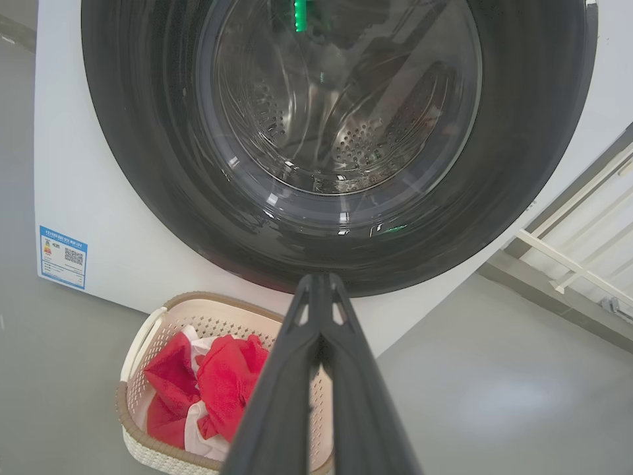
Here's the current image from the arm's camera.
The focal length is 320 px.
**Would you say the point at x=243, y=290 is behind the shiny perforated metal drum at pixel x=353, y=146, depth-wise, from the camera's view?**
Yes.

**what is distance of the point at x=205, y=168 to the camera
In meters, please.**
0.396 meters.

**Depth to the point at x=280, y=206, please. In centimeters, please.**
45.5 centimeters.

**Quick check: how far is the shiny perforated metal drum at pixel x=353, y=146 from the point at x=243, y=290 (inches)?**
11.1 inches.

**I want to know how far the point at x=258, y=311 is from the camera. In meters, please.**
0.539 meters.

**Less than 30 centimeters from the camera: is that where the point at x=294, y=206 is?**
No.

